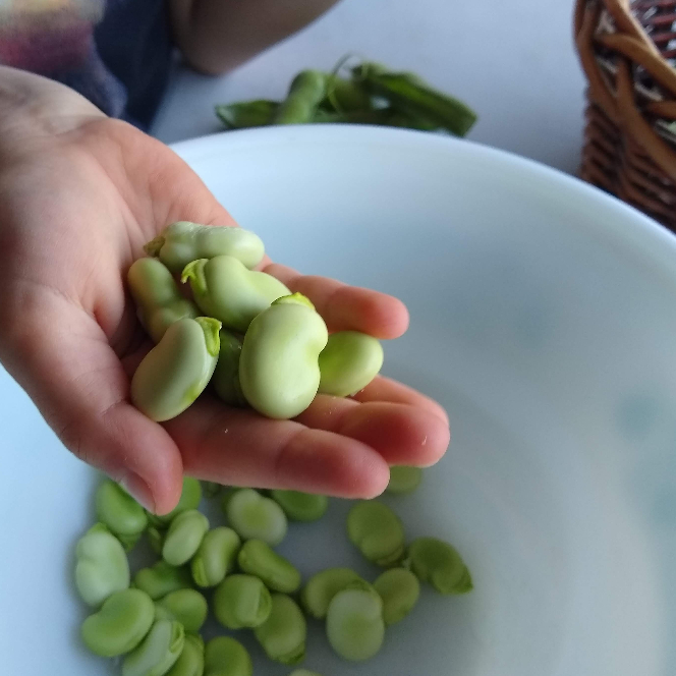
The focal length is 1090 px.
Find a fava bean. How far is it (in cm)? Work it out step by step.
Position in the image: (283, 357)
Opposite edges: (270, 416), (296, 293)
Size in the image = sqrt((296 - 270)**2 + (416 - 293)**2) = 126 px
True size ~ 2.6 cm
Distance = focal length * true size / size in the image = 1090 * 2.6 / 126 = 22.5 cm
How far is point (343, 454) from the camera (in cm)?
21.3
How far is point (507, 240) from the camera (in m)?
0.319
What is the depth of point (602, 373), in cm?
30.5
